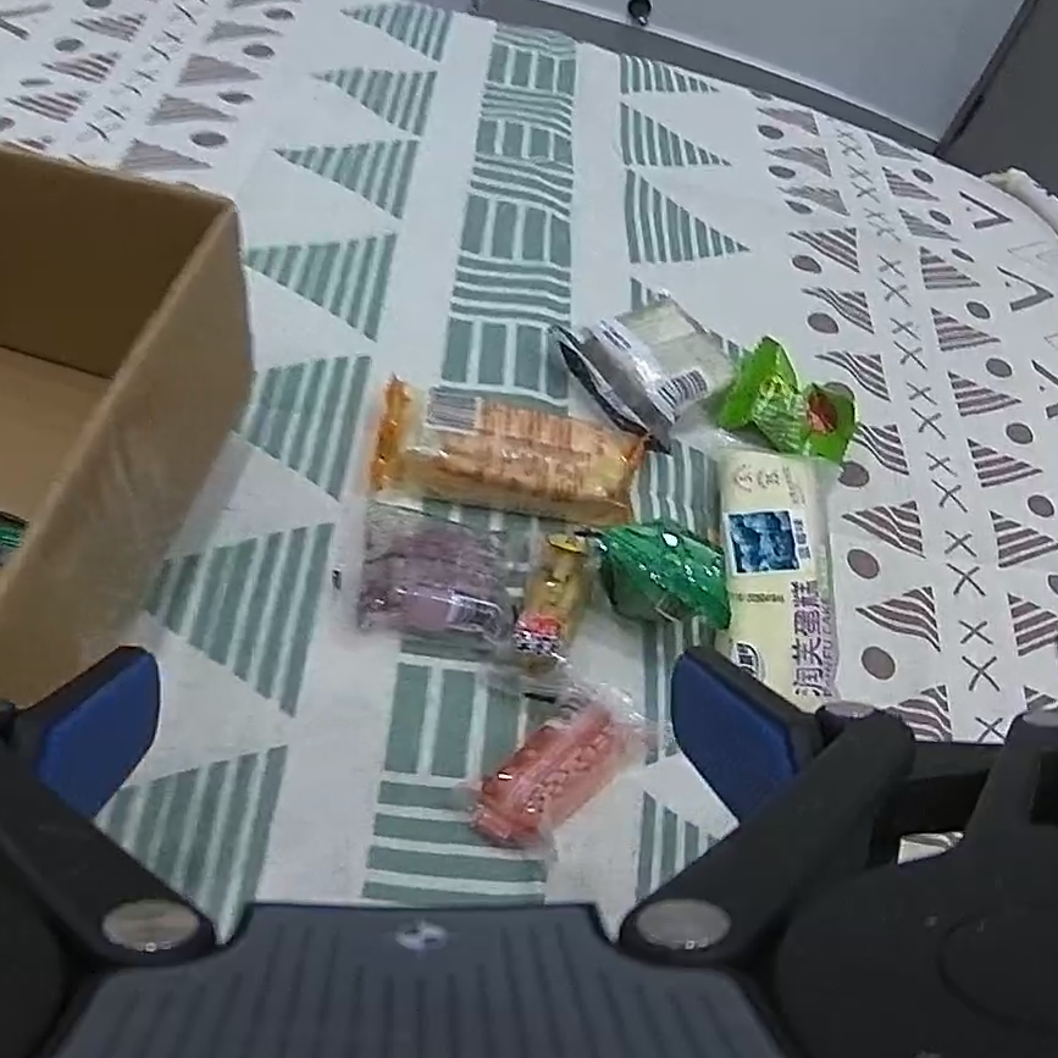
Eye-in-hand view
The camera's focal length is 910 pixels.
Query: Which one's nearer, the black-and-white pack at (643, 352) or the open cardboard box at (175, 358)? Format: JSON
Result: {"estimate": "open cardboard box"}
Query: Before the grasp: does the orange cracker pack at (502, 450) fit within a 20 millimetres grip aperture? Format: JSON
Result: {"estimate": false}
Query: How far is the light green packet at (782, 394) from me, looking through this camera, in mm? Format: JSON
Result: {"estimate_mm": 369}
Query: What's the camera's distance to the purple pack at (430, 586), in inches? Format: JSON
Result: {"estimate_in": 11.4}
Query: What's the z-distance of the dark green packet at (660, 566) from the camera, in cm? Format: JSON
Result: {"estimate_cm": 28.7}
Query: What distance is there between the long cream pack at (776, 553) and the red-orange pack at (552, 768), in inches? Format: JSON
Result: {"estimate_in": 5.1}
